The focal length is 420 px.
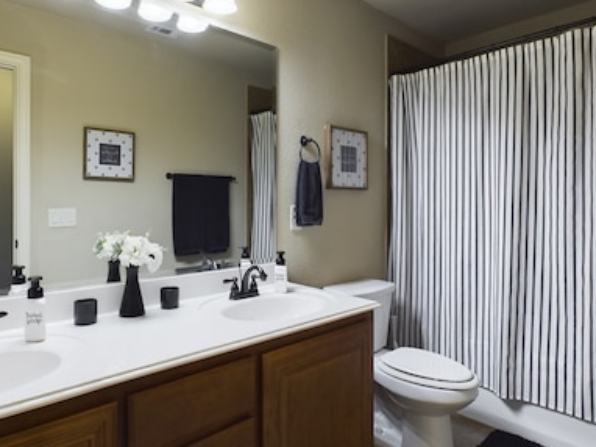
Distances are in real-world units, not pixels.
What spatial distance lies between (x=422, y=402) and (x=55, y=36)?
2070 mm

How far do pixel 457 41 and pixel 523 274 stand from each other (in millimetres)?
1856

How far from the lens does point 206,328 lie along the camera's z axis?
137 cm

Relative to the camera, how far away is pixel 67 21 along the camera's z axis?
1.39m

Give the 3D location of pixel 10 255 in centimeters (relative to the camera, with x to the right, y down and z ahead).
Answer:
(-96, 10, 133)

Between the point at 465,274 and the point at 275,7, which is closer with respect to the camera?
the point at 275,7

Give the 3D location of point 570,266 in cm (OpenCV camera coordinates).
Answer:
(129, 19, 213)

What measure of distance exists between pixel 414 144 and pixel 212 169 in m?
1.38

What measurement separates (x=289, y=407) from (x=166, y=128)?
114 centimetres

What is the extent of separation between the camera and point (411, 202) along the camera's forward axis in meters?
2.68

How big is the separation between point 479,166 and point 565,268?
2.11 feet

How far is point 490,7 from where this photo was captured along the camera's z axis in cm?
261

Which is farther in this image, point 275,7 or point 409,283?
point 409,283

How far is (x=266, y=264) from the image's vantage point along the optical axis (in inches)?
80.1

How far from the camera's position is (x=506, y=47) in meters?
2.26

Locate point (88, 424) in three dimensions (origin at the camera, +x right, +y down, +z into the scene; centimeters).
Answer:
(-48, 45, 96)

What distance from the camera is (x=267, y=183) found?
2049 millimetres

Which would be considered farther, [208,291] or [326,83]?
[326,83]

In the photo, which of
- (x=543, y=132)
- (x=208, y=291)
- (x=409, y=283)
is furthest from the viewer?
(x=409, y=283)

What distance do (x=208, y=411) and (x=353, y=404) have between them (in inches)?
25.8

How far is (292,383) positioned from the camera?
4.64 ft

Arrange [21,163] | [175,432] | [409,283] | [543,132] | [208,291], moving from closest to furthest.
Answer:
[175,432] < [21,163] < [208,291] < [543,132] < [409,283]

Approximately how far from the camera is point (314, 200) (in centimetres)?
220
